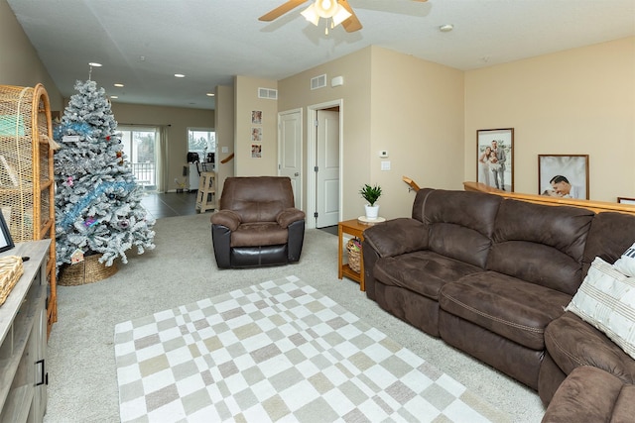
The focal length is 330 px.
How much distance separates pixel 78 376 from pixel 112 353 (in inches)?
9.2

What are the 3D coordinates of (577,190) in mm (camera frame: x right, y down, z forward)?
(3532, -283, 4516)

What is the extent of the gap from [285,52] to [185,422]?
14.4 feet

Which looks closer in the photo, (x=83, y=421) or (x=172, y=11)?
(x=83, y=421)

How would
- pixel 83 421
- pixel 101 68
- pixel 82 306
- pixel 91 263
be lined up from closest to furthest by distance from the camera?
pixel 83 421 < pixel 82 306 < pixel 91 263 < pixel 101 68

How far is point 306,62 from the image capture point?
507cm

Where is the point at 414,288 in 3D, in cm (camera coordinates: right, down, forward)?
(67, 53, 229)

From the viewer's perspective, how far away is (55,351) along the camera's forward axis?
6.90 ft

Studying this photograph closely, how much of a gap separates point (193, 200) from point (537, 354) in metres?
8.75

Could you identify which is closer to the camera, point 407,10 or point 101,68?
point 407,10

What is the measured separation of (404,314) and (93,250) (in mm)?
2925

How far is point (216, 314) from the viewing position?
260 cm

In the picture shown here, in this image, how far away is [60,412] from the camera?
1.60 m

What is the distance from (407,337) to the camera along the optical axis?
2.28m

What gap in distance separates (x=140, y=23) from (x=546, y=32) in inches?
181

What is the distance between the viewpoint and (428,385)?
1792 millimetres

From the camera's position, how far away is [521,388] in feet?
5.81

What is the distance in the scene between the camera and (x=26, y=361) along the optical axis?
52.1 inches

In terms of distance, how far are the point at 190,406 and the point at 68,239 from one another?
89.1 inches

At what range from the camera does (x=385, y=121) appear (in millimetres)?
4520

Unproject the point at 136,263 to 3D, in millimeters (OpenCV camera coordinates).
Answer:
(-2080, 593, 3824)

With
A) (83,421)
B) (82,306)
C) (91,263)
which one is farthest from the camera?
(91,263)
